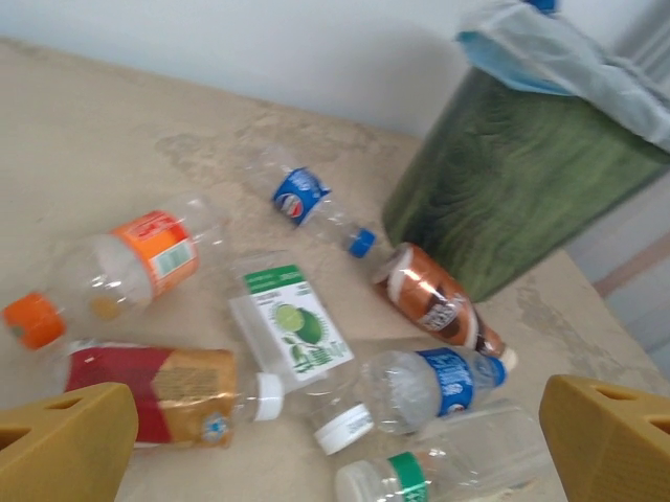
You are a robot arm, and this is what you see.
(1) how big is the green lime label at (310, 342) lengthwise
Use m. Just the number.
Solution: 0.090
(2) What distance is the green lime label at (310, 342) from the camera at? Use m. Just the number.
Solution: 0.301
